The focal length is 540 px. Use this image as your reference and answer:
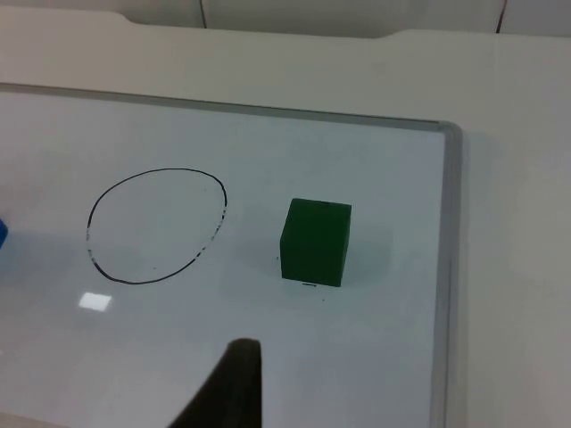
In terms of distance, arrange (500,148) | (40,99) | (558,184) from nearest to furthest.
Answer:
(558,184), (500,148), (40,99)

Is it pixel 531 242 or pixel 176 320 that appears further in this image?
pixel 531 242

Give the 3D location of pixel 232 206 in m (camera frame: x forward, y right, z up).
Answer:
(0.509, -0.049, 0.022)

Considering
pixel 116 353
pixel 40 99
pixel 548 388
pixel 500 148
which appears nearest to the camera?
pixel 548 388

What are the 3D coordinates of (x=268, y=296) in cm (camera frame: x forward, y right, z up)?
(44.0, -1.2, -5.4)

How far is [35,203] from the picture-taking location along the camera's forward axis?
52.5cm

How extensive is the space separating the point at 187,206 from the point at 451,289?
9.71 inches

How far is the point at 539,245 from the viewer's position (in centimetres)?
46.1

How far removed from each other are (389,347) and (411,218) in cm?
13.2

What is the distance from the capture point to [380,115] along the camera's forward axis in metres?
0.59

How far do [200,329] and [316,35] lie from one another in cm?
49.6

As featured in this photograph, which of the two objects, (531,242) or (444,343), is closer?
(444,343)

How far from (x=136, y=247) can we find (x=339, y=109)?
27.0 cm

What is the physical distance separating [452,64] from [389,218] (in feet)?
0.87

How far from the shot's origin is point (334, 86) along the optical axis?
0.63 meters

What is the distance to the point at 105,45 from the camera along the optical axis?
2.348ft

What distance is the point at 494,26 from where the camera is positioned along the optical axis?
26.87 inches

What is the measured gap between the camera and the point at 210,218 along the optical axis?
499 millimetres

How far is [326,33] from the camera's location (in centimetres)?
75.5

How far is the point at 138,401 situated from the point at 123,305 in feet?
0.28

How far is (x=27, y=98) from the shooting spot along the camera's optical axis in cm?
64.2

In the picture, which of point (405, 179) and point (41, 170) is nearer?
point (405, 179)

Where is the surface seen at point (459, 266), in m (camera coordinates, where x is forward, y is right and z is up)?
(0.451, 0.145, -0.030)
